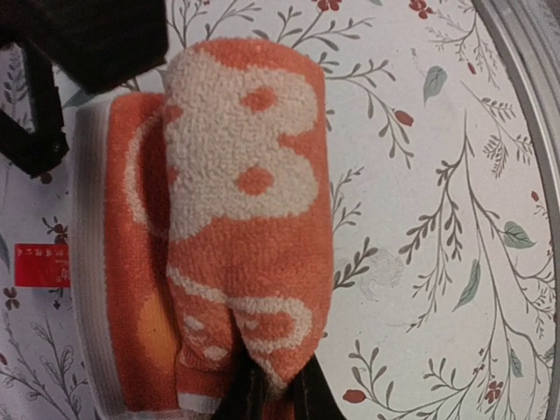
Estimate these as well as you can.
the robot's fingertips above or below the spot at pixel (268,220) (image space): below
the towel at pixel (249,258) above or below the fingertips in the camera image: above
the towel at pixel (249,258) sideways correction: left by 0.007 meters
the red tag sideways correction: left by 0.082 meters
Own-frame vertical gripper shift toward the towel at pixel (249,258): up
